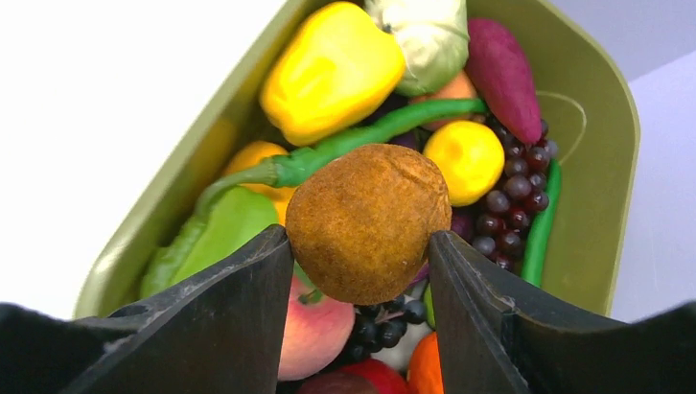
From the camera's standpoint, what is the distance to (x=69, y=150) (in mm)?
334

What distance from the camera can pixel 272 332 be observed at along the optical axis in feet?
0.38

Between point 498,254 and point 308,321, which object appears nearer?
point 308,321

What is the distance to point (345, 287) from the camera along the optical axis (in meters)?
0.13

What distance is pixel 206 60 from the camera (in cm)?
38.8

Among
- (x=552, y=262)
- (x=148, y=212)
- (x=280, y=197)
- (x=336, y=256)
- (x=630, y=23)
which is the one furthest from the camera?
(x=630, y=23)

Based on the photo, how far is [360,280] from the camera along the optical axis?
128 mm

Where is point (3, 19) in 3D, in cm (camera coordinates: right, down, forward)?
(-27.5, -14.2, 33.7)

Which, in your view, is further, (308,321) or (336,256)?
(308,321)

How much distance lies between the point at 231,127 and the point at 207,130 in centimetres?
3.9

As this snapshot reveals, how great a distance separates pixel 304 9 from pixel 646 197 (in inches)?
15.44

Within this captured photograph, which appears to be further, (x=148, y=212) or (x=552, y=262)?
(x=552, y=262)

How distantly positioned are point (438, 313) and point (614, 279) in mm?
211

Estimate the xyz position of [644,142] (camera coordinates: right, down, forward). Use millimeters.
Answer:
(324, -60, 431)

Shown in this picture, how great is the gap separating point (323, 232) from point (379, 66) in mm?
157

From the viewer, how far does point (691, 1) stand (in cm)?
36.3

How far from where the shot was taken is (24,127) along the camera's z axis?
326mm

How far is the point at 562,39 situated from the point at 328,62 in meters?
0.21

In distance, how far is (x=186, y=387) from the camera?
0.07m

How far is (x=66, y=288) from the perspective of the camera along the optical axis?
0.31 metres

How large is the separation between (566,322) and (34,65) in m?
0.41

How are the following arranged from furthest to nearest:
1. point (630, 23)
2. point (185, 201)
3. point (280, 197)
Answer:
point (630, 23)
point (280, 197)
point (185, 201)

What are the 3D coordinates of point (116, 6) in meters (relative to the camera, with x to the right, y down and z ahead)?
(-0.206, -0.170, 0.369)
